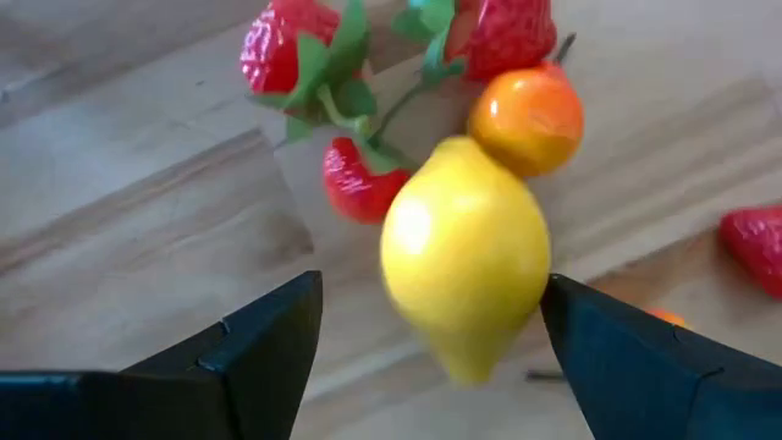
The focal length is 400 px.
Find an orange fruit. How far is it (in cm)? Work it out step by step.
Location: (526, 117)
Edge pixels: (493, 80), (570, 156)
Span in pixels = √((570 − 493)² + (156 − 80)²) = 108 px
Actual span ≈ 2.8 cm
Depth = focal length × actual span ÷ span in pixels = 400 × 2.8 ÷ 108 = 10.4 cm
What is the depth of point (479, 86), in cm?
12.4
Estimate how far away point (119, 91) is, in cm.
12.4
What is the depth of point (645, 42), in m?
0.124
